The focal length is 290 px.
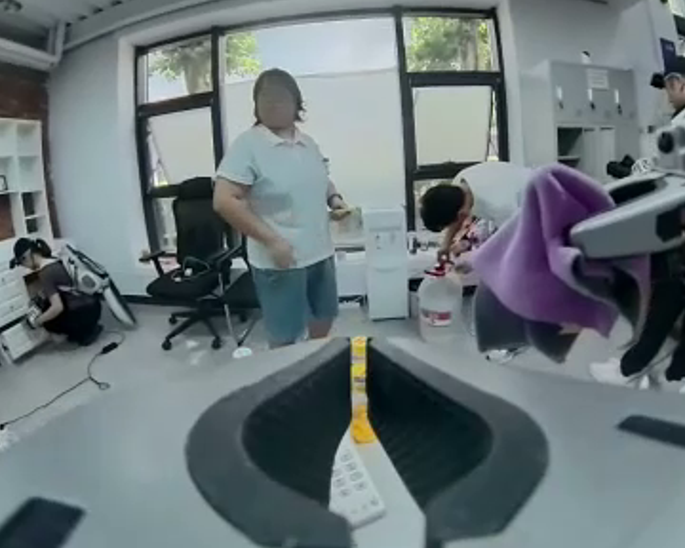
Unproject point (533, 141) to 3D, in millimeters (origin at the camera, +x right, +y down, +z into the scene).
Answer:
(1519, -961, 1805)

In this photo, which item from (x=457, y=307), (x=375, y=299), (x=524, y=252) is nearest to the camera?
(x=524, y=252)

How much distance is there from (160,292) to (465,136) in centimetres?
284.8

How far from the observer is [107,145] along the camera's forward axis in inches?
84.53

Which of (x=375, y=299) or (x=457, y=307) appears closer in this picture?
(x=457, y=307)

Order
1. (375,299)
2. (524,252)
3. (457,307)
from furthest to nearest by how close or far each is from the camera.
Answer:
(375,299) > (457,307) > (524,252)

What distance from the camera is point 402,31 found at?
190.0 cm

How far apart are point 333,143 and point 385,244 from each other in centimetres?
108.7

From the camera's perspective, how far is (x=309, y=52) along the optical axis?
6.788 ft

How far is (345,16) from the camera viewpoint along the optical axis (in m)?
1.883

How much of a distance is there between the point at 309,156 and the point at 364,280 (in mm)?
1511

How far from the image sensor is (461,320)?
1930 mm

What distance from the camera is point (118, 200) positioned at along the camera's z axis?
7.708 feet

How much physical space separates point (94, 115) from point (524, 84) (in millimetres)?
4031

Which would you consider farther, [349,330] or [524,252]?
[349,330]

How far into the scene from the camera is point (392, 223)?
6.536 ft

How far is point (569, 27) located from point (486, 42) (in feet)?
2.786

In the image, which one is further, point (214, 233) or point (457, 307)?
point (214, 233)

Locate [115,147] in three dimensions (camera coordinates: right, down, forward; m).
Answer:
(-2.222, -1.073, 2.156)

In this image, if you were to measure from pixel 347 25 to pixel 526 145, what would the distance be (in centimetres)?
194.5

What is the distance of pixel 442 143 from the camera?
2340 mm

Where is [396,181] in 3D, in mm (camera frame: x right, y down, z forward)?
(500, -830, 2481)

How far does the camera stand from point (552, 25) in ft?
5.030
